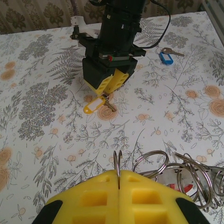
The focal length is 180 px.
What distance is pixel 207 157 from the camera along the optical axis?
0.872ft

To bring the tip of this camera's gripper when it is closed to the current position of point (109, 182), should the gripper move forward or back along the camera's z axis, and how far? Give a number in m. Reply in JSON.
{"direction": "back", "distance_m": 0.017}

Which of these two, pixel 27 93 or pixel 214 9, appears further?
pixel 214 9

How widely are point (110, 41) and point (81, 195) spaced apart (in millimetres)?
252

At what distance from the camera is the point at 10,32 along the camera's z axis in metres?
0.675

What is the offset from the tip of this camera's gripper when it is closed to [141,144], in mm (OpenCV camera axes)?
(46, 18, 203)

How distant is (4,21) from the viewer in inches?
25.31

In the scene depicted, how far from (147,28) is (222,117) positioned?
0.324 m

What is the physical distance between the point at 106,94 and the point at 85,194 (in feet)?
1.021

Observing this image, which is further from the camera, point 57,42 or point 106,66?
point 57,42

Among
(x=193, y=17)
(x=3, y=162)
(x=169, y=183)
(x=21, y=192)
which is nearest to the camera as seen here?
(x=169, y=183)

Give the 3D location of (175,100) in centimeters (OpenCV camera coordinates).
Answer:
(11.9, -2.2, 33.9)

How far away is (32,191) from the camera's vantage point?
279 mm

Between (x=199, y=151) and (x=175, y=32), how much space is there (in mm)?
337

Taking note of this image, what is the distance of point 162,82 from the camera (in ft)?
1.219

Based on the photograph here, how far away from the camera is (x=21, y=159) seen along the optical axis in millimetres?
316

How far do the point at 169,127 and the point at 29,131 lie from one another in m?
0.260

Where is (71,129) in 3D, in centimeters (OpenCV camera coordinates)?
(-7.4, 3.3, 33.7)

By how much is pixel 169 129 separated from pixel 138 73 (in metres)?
0.154

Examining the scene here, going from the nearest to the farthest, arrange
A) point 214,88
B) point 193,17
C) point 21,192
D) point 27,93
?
point 21,192
point 214,88
point 27,93
point 193,17

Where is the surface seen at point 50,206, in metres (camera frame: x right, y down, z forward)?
(-0.021, 0.032, 0.060)

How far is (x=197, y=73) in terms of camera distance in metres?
0.370

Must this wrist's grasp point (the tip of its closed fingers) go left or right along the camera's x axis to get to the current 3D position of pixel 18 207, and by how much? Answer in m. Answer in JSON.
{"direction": "left", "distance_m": 0.142}

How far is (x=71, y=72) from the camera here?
0.439 metres

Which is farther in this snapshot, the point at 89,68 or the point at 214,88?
the point at 214,88

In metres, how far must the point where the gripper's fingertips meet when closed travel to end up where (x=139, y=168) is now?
0.191

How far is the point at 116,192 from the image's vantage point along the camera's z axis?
68mm
